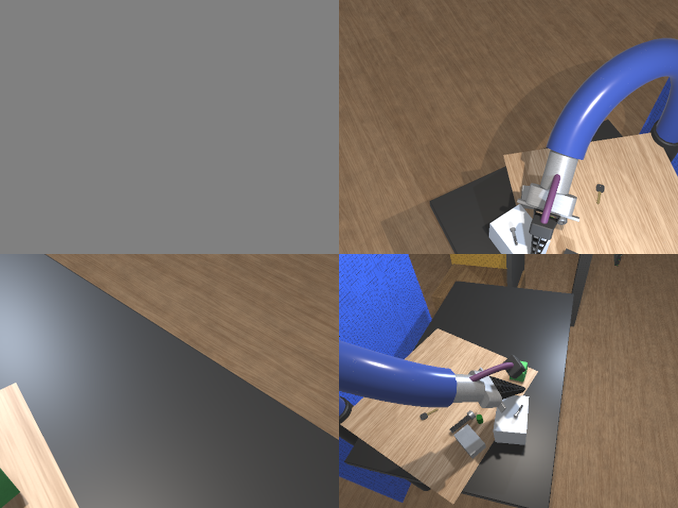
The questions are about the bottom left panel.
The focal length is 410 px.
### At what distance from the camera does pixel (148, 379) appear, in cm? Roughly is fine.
22 cm

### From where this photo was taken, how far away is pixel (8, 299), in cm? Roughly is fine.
26 cm

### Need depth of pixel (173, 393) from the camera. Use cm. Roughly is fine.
22 cm

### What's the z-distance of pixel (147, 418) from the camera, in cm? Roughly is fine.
21 cm

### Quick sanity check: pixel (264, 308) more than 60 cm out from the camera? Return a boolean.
true

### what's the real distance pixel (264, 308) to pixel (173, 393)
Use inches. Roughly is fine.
51 in

